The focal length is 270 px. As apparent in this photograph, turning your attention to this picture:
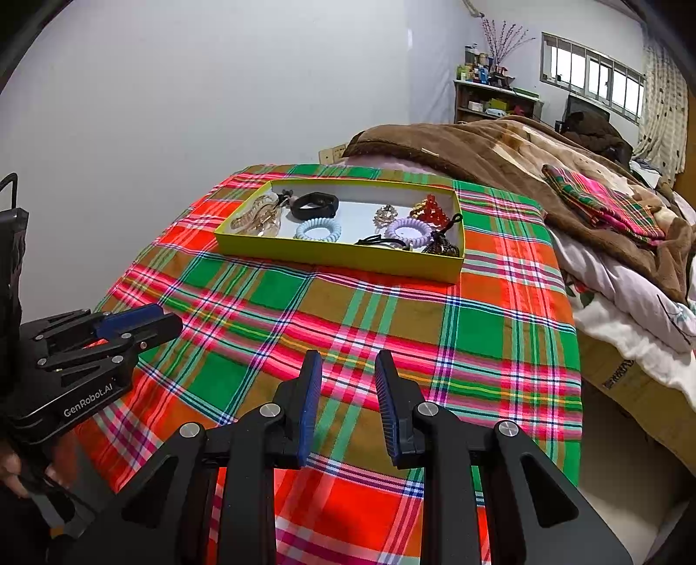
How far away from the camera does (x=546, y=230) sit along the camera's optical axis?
11.86 inches

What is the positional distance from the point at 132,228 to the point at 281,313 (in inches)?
35.15

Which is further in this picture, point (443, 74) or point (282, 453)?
point (443, 74)

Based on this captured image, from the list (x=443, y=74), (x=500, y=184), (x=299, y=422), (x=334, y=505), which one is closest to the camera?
(x=299, y=422)

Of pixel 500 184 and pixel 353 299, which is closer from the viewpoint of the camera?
pixel 353 299

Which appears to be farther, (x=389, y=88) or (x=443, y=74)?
(x=443, y=74)

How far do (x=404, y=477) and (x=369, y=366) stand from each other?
89 millimetres

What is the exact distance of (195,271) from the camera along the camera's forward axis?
29.6 centimetres

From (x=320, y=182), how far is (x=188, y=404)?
33.0cm

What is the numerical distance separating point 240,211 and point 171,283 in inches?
5.14

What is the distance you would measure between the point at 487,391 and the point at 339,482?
0.124m

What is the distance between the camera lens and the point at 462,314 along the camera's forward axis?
221 millimetres

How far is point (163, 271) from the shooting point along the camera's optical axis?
0.989 feet

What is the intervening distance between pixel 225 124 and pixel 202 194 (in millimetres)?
286

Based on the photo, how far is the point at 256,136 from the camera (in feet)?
3.017

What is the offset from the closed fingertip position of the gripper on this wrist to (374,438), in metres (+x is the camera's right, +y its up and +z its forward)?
(0.018, -0.060, 0.029)

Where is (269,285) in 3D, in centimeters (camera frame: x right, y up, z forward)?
(-7.8, 0.7, 26.7)

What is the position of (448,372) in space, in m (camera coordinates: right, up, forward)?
(0.078, -0.061, 0.187)

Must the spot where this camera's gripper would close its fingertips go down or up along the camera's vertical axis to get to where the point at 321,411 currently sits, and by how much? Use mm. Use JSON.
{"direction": "down", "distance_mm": 47}

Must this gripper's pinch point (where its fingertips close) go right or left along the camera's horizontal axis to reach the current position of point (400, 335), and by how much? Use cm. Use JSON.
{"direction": "right", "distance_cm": 4.4}

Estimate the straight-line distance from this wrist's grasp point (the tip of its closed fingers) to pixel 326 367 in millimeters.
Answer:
75

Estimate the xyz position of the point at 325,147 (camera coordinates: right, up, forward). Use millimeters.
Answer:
(-102, 720, 1190)

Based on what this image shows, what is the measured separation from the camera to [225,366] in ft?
0.668

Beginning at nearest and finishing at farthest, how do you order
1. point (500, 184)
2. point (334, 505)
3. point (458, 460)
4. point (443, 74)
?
point (458, 460), point (334, 505), point (500, 184), point (443, 74)

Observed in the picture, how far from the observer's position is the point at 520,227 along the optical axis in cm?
30.7

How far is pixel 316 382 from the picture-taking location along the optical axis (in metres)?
0.104

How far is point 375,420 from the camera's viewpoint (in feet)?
0.549
